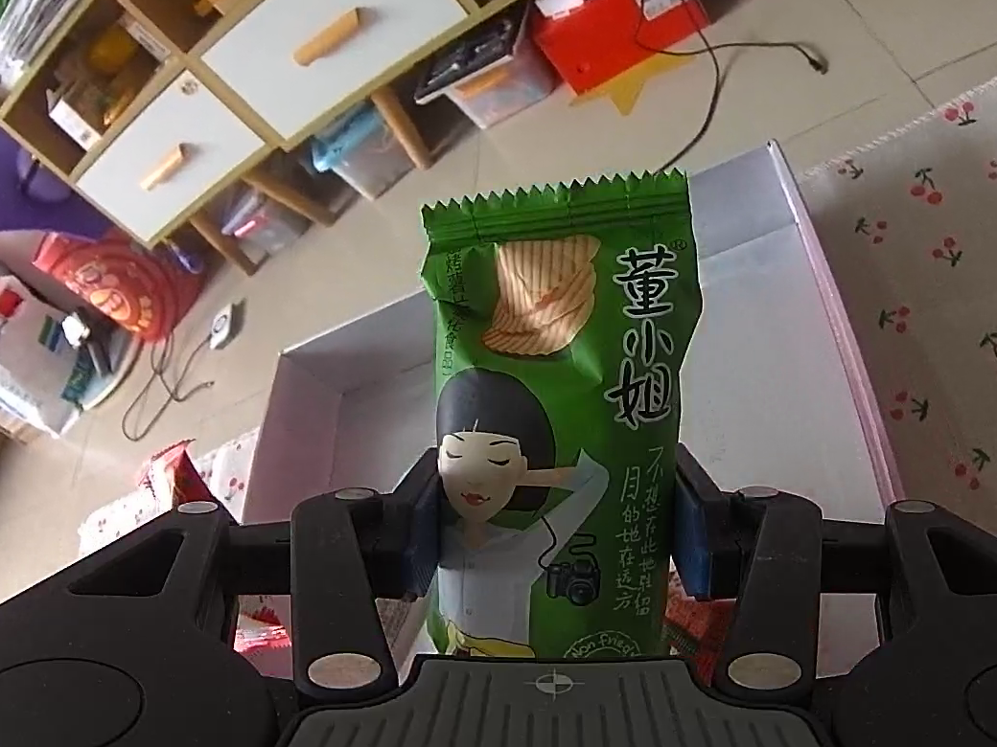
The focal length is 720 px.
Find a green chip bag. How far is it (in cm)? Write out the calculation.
Position in the image: (567, 297)
Endpoints: (436, 418), (679, 414)
Apparent size = √((679 − 436)² + (418 − 414)²) = 243 px
Real size ≈ 4.1 cm
Depth = focal length × real size / apparent size = 720 × 4.1 / 243 = 12.1 cm
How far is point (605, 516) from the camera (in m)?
0.110
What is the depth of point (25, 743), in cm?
3.7
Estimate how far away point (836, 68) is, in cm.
77.7
